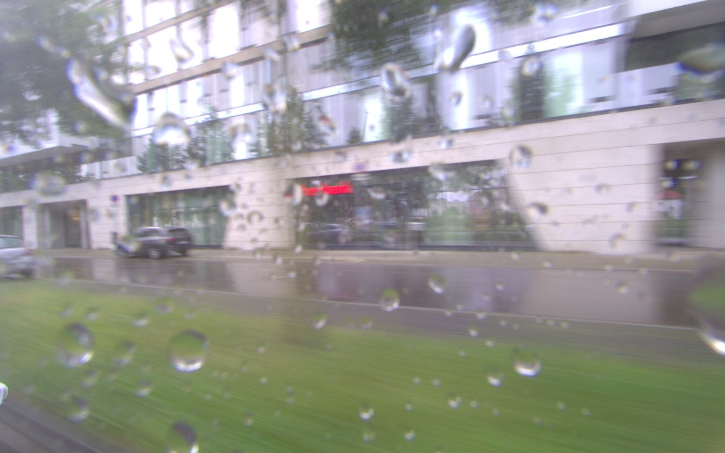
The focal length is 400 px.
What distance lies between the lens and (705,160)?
559 inches

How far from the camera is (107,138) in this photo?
1147 centimetres

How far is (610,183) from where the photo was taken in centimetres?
1367

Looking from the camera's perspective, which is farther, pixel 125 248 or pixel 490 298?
pixel 125 248

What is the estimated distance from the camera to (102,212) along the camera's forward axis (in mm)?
28153

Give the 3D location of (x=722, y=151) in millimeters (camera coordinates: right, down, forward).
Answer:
(11575, -2317, 12882)

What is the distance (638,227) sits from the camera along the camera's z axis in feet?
43.7

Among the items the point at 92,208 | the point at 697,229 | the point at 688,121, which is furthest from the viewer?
the point at 92,208

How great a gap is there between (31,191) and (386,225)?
106 ft

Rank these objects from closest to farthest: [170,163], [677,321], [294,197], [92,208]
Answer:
1. [294,197]
2. [677,321]
3. [170,163]
4. [92,208]

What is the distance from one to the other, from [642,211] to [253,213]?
676 inches

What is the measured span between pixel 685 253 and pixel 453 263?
296 inches

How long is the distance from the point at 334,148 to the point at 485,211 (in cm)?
760

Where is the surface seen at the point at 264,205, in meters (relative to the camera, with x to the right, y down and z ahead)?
(-5.21, -1.05, 21.07)

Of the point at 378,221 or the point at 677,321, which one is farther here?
the point at 378,221

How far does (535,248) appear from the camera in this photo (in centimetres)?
1503

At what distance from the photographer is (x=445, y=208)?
16.9m

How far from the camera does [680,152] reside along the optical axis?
47.6 feet

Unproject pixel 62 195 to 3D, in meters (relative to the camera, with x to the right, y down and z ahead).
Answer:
(-23.21, -2.28, 30.69)

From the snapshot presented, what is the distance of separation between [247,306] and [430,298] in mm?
3546

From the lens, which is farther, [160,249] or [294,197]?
[160,249]

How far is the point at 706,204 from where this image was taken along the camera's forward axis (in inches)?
560

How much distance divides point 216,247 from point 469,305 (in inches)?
749
